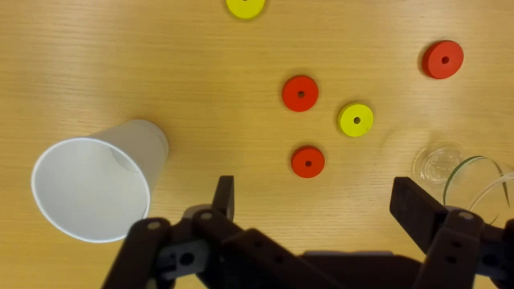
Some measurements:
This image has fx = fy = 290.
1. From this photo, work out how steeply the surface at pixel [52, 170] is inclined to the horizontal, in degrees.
67
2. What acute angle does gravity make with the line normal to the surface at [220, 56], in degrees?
0
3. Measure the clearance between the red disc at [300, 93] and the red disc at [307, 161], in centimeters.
4.2
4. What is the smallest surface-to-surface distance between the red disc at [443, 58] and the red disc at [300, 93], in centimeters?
10.6
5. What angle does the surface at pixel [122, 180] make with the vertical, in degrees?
4
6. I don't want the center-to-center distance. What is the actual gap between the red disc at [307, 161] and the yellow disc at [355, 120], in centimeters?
3.3
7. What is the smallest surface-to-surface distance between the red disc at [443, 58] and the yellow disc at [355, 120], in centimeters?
6.3
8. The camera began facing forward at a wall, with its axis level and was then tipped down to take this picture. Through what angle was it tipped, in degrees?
70
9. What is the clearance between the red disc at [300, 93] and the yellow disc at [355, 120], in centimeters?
3.0
